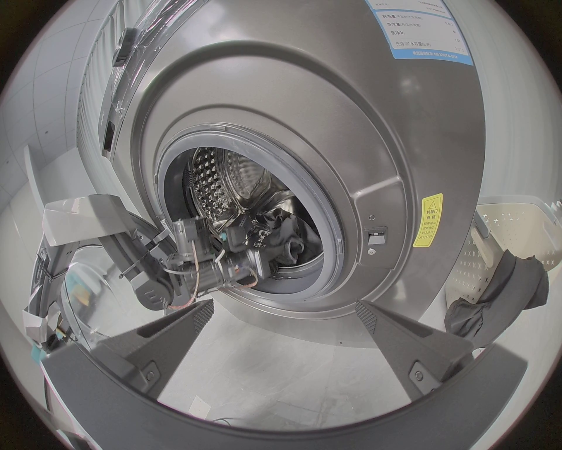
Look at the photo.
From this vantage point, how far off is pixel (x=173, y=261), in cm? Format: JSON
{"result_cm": 21.1}
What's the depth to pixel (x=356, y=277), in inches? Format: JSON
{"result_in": 7.0}
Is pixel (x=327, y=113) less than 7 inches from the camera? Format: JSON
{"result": true}
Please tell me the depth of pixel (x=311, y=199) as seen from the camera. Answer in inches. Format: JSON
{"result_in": 5.1}
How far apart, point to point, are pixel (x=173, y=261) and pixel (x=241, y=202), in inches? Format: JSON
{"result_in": 16.2}
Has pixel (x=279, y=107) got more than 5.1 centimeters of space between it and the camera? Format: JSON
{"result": true}
